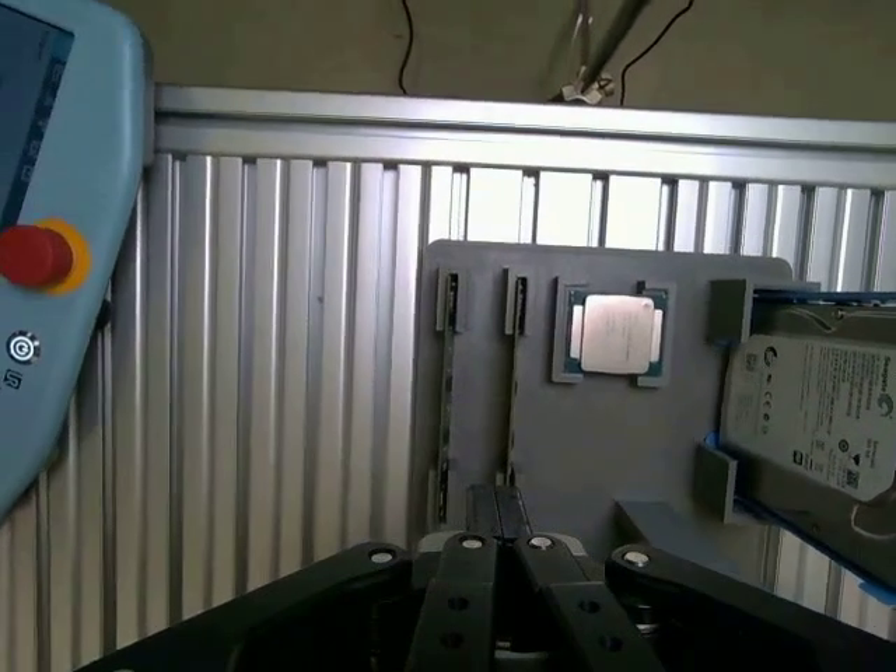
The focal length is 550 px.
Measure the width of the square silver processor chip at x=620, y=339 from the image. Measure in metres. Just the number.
0.043

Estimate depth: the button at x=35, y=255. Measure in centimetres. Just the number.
25.4

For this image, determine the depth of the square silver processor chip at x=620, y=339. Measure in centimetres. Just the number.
29.8

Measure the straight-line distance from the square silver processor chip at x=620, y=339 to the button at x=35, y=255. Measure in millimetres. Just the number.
292

